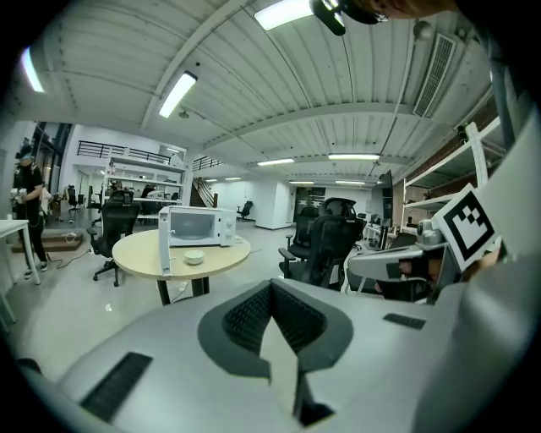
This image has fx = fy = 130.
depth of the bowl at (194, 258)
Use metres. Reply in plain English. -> The distance from the camera to the bowl at (194, 258) is 0.54 m.
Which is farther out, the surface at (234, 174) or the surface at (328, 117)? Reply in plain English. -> Of the surface at (234, 174) and the surface at (328, 117), the one sitting further away is the surface at (234, 174).
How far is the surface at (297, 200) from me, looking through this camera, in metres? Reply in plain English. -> From the look of it, the surface at (297, 200) is 5.80 m from the camera.
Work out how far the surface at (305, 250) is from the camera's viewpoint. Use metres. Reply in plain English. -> The distance from the camera to the surface at (305, 250) is 2.06 m.
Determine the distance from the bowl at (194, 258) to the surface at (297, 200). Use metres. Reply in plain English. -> In the real scene, the bowl at (194, 258) and the surface at (297, 200) are separated by 5.60 m, point to point.
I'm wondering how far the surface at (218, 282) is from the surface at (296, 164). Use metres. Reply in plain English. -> The 3D distance between the surface at (296, 164) and the surface at (218, 282) comes to 4.66 m.
